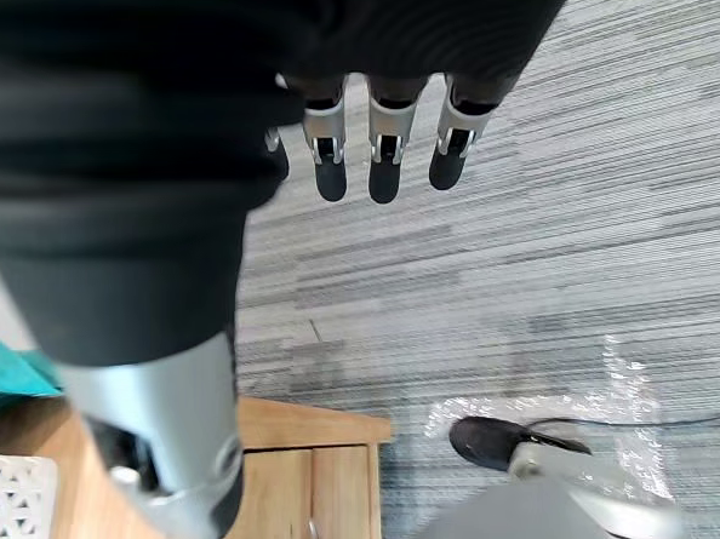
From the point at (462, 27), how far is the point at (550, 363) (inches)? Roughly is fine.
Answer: Approx. 26 in.
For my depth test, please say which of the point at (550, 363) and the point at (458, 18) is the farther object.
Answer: The point at (550, 363).
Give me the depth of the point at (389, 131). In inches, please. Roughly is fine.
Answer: Approx. 6 in.
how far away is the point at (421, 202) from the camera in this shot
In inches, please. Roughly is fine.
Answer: Approx. 32 in.
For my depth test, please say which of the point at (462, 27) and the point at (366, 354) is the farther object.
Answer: The point at (366, 354).
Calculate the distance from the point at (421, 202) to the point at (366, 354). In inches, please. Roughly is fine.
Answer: Approx. 14 in.
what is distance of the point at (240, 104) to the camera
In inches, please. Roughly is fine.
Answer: Approx. 2 in.
